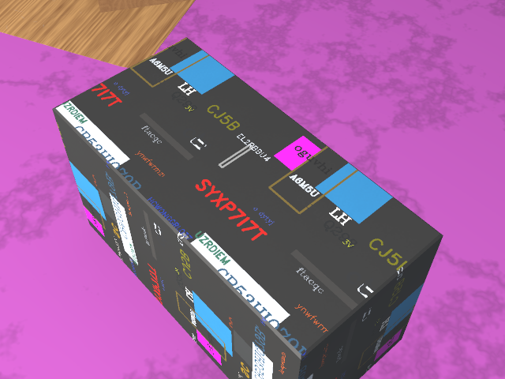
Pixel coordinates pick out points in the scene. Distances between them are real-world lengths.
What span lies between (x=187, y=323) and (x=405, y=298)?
0.082 m

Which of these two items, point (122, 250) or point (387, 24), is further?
point (387, 24)

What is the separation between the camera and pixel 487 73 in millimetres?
350

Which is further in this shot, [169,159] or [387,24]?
[387,24]

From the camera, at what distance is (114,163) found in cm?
21.5

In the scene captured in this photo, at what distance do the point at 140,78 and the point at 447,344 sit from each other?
0.153 meters

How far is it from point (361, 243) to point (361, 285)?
14 millimetres

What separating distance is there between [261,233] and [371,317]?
0.137 ft

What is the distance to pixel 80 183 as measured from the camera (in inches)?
10.18

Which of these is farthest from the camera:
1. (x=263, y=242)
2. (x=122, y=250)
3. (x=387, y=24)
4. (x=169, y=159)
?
(x=387, y=24)

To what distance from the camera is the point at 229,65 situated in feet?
1.158

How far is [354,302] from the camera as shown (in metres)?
0.184

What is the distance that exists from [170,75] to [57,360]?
0.115 meters

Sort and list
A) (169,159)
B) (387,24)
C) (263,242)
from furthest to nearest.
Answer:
(387,24), (169,159), (263,242)

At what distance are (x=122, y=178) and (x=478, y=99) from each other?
205mm

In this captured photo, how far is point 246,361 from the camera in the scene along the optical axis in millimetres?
213

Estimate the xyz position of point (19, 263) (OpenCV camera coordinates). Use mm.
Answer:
(-97, 31, 275)

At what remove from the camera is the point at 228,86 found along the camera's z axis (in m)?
0.239

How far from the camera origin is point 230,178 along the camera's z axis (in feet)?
0.695

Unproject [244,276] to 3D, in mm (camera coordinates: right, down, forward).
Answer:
(-2, 25, 189)

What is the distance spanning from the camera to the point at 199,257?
0.194 meters

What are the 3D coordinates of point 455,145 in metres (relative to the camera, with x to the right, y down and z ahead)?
(0.098, -0.021, 0.318)

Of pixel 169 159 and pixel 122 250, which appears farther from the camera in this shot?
pixel 122 250
